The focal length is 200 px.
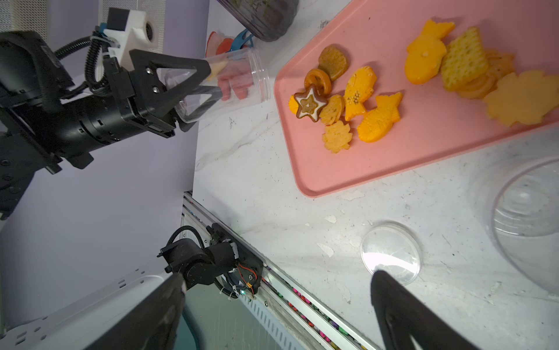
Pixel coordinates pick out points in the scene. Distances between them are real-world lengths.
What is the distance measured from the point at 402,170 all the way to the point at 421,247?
0.084m

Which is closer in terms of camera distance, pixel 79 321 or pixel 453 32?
pixel 453 32

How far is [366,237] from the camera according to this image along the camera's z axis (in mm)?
265

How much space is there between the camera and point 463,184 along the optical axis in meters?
0.199

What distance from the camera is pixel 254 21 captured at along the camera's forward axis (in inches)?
12.92

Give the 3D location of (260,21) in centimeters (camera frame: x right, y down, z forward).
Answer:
(-2.7, -23.3, 32.7)

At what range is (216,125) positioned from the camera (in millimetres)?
532

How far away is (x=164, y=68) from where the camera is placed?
227 millimetres

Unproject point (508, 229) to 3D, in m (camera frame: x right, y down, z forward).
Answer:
(0.213, 0.050, 0.179)

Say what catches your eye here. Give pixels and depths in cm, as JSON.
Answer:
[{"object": "pink tray", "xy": [332, 169], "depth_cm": 29.5}]

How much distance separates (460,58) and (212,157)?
1.680 feet

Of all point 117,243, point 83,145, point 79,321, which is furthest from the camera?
point 117,243

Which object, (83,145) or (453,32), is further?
(83,145)

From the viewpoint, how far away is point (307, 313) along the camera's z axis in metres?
0.333

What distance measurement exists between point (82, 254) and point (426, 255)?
77.5 cm

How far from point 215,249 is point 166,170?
0.334 meters

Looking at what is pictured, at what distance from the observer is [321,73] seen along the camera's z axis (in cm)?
28.2

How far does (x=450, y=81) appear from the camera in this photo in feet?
0.615
